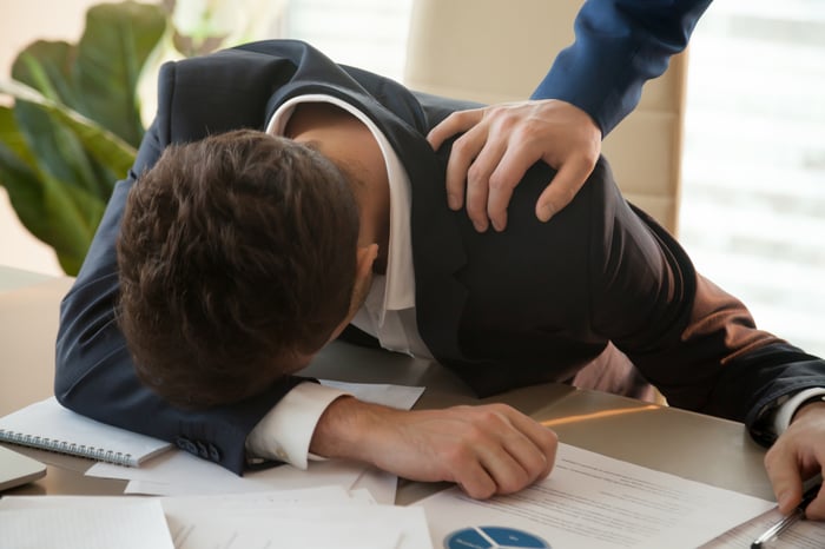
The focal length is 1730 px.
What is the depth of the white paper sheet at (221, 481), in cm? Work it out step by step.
Edge pixels: (87, 470), (398, 481)
True span ≈ 20.6 cm
Apparent span = √((398 - 87)² + (481 - 470)²) = 311 px
Distance = focal length × true span / apparent span = 1730 × 20.6 / 311 = 114.6 cm
